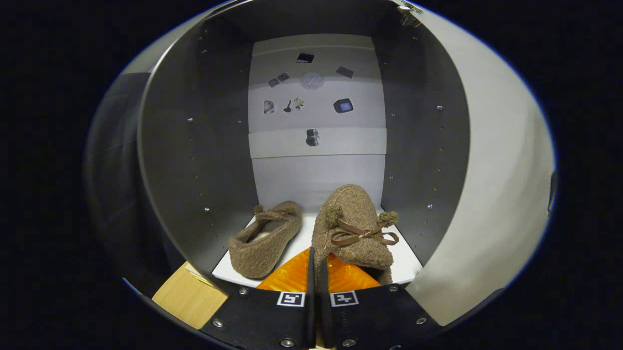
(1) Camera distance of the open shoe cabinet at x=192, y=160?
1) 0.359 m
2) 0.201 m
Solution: 2
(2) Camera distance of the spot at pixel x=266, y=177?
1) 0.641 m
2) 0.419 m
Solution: 2
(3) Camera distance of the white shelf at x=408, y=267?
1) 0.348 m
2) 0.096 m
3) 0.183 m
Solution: 3
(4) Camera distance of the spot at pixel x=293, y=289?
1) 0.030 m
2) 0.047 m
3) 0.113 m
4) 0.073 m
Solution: 4
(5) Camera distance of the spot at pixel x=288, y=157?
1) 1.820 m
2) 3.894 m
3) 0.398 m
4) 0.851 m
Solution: 3
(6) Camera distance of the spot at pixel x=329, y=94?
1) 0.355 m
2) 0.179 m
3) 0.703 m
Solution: 1
